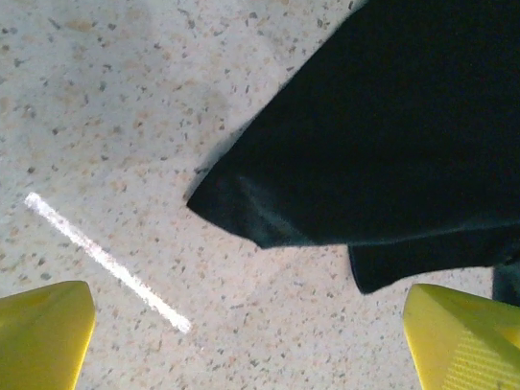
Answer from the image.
The alignment correction needed for the black t-shirt at x=415, y=118 in the gripper's own frame is 8.1 centimeters right and 1.1 centimeters up.
